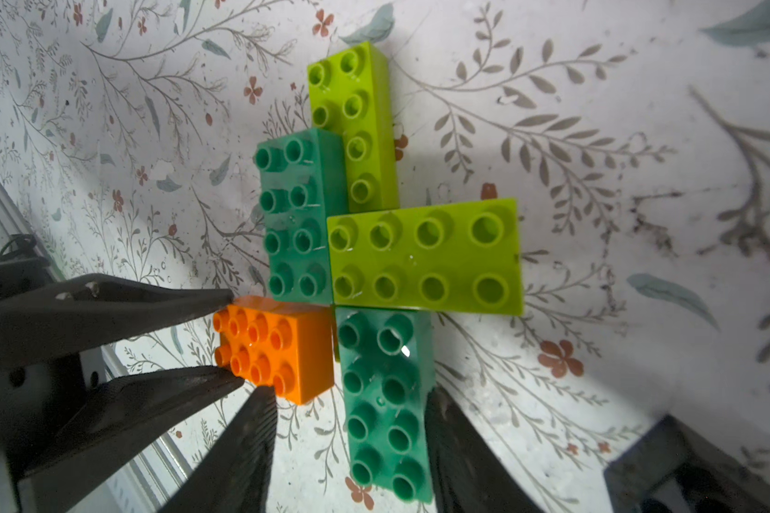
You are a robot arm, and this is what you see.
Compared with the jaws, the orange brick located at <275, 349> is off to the left.
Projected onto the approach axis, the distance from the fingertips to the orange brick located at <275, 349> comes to 2.9 cm.
